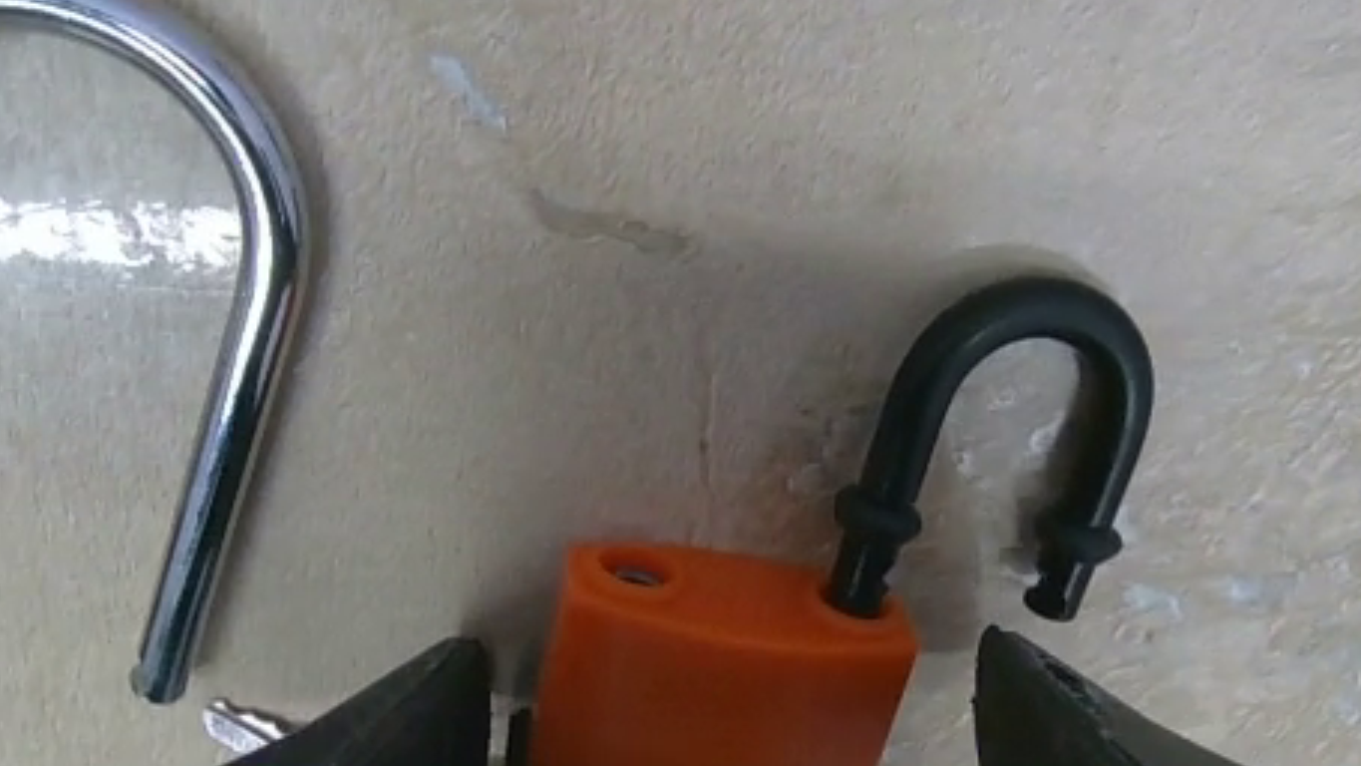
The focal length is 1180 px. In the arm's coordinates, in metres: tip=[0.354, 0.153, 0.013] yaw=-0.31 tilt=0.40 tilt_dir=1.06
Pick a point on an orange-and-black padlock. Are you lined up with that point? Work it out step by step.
Orange-and-black padlock: at (695, 755)
Where the gripper would land: (724, 659)
Gap right in the image ≈ -0.005 m
Gap up in the image ≈ -0.002 m
Image right, in the arm's axes = (cos(yaw), sin(yaw)) = (cos(-0.31), sin(-0.31)) = (0.952, -0.305)
Image up, in the arm's axes = (-sin(yaw), cos(yaw)) = (0.305, 0.952)
Move = gap right × image right + gap up × image up = -0.005 × (0.952, -0.305) + (-0.002) × (0.305, 0.952) = (-0.005, 0.000) m
Target = tip + move = (0.354, 0.153) + (-0.005, 0.000) = (0.349, 0.153) m
Length of the move = √((-0.005)² + 0.000²) = 0.005 m
Lined up (within 0.02 m)? 0.005 < 0.02, so yes
